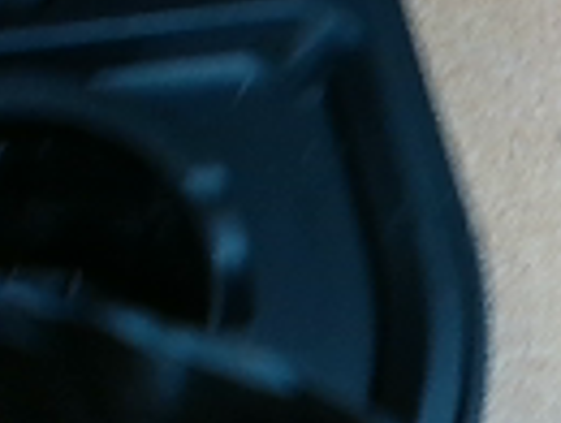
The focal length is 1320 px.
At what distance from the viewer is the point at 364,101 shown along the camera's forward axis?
0.184m

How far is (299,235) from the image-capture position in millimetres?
181

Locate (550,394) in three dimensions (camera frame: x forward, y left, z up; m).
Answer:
(0.460, -0.095, -0.065)

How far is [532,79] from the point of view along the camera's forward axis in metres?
0.514

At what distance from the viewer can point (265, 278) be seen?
7.01 inches

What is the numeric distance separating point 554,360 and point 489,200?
0.065 metres

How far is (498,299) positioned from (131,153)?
31.7 centimetres

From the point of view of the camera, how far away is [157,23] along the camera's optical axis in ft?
0.599

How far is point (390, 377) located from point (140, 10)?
0.198ft

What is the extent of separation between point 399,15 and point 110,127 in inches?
1.77

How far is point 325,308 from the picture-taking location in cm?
17.7

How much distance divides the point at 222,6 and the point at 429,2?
348 millimetres

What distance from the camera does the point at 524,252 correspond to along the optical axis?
48.2 centimetres

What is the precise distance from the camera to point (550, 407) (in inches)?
18.03

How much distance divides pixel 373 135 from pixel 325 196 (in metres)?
0.011

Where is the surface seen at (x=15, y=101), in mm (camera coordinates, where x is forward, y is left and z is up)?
(173, 34, 14)

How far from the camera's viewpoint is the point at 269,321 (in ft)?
0.576

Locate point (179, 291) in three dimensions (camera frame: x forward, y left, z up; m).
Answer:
(0.174, 0.013, -0.010)
